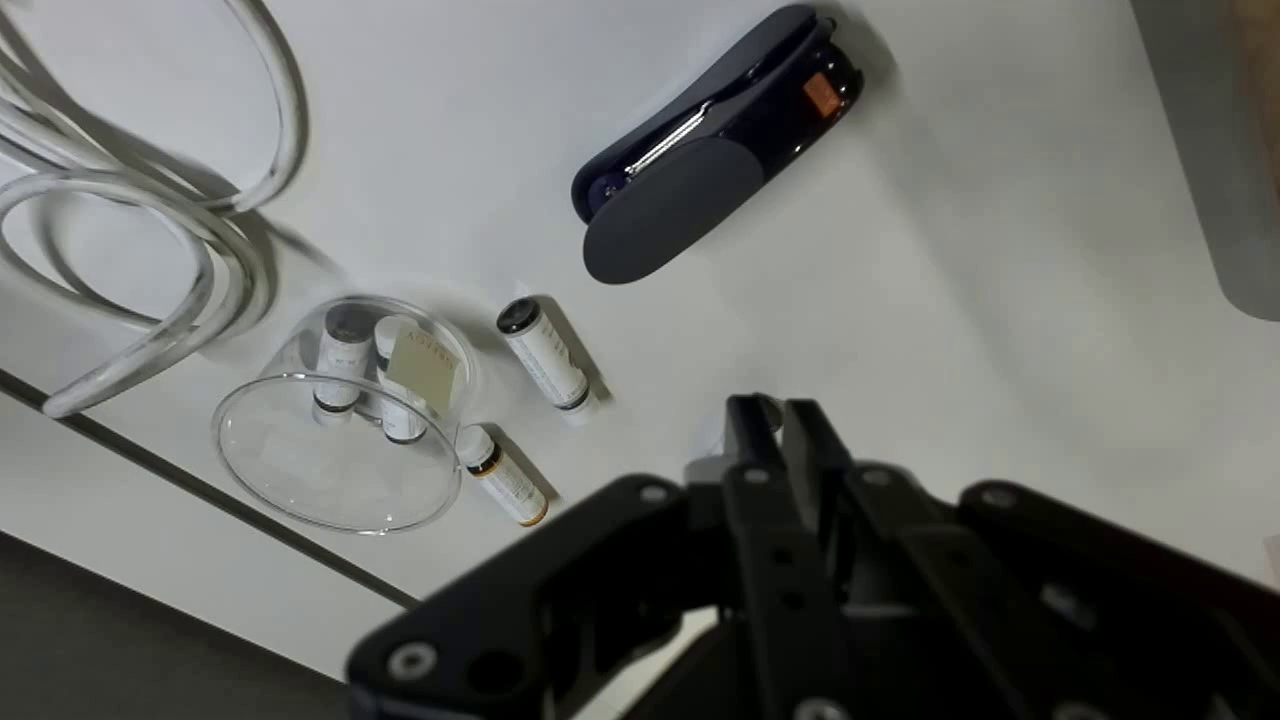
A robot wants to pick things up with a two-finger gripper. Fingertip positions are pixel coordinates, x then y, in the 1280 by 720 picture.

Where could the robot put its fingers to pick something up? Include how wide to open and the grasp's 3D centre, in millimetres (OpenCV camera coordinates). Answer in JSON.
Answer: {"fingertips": [[503, 292], [596, 401]], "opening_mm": 89, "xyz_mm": [-49, -7, 398]}

